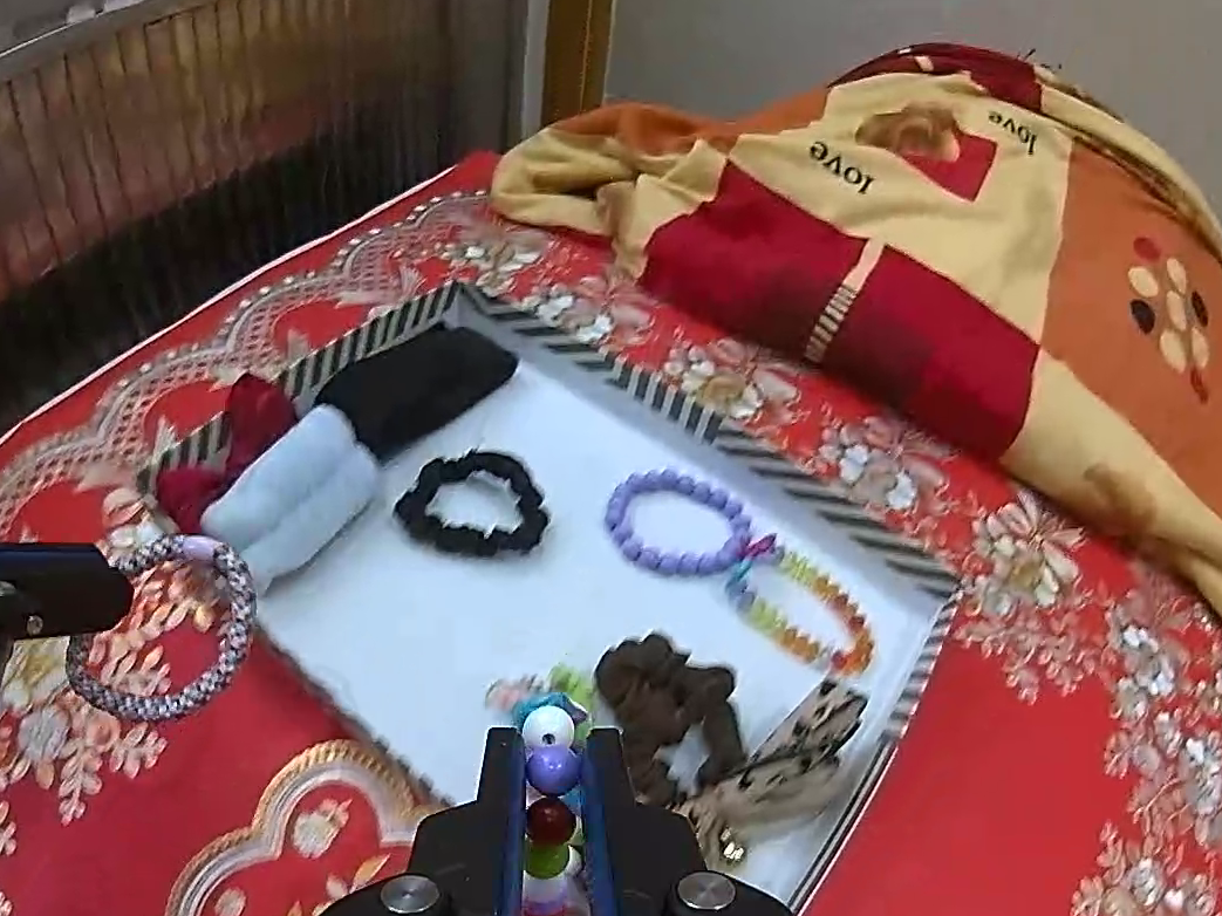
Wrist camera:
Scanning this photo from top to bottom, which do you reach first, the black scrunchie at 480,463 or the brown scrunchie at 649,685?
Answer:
the black scrunchie
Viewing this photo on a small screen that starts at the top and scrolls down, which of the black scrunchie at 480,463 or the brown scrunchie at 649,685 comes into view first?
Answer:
the black scrunchie
